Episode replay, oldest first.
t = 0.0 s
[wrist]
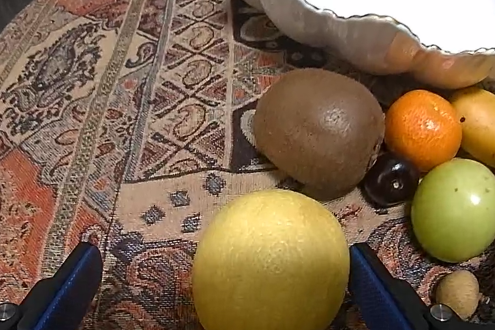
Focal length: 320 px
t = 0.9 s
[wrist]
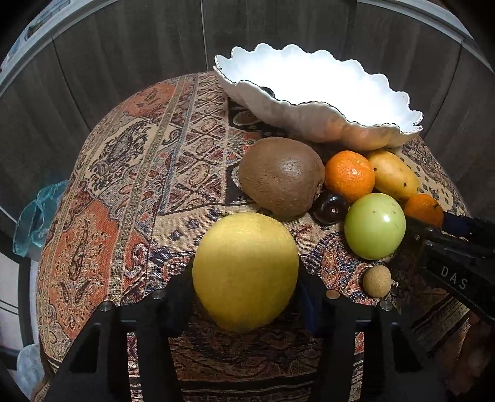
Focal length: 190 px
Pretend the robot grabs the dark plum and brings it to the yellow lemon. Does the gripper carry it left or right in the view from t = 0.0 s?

left

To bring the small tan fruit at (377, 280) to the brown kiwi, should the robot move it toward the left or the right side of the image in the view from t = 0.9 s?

left

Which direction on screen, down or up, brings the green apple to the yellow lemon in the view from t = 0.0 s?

down

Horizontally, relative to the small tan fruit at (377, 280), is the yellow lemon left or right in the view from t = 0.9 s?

left

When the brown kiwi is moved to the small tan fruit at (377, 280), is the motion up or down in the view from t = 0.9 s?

down

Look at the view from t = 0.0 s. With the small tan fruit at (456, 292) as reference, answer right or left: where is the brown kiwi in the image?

left

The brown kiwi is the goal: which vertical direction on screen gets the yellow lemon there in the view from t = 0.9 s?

up

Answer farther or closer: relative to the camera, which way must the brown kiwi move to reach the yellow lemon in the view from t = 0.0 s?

closer

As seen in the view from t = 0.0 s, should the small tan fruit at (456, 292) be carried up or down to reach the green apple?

up

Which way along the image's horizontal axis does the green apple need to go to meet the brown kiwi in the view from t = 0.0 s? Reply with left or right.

left

